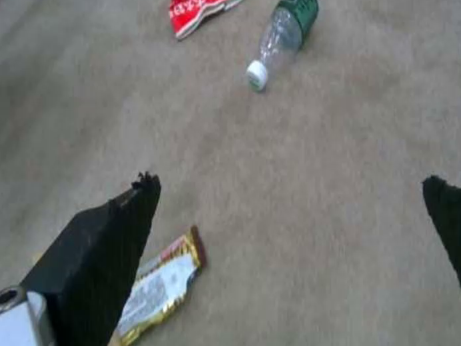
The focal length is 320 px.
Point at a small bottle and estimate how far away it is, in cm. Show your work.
Pixel: (293, 16)
Endpoints: (265, 29), (301, 46)
Apparent span = √((301 - 265)² + (46 - 29)²) = 40 px
Real span ≈ 6.1 cm
Depth = focal length × real span / apparent span = 320 × 6.1 / 40 = 48.8 cm
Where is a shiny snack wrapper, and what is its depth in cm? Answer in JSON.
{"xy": [164, 278], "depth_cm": 36.9}
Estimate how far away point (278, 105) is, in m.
0.489
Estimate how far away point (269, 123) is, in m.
0.476
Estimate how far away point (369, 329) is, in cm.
32.5
